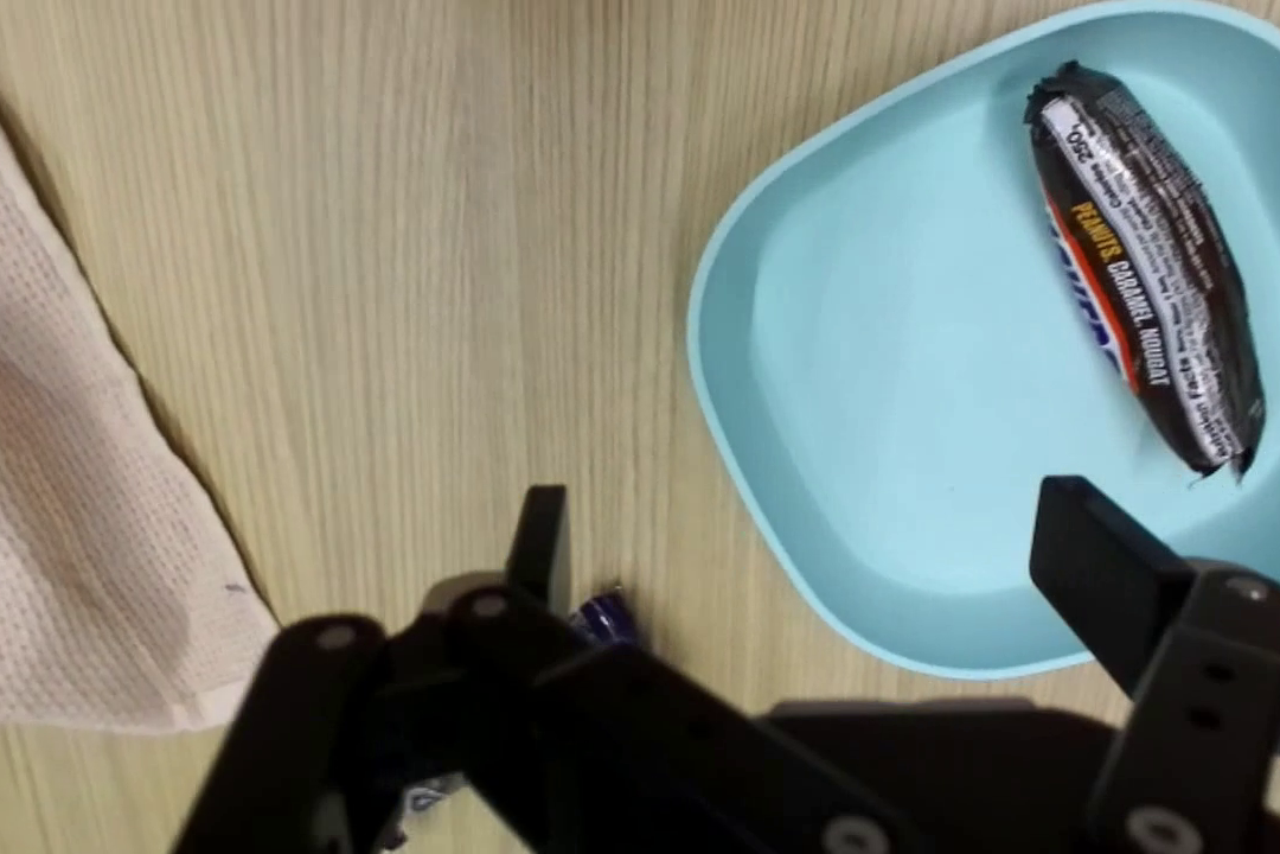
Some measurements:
Operator: The candy bar length, in meters?
Robot: 0.130 meters.
Operator: Between the tray @ (x=880, y=357) and the candy bar @ (x=1152, y=274), how far is it, in meters?
Robot: 0.080 meters.
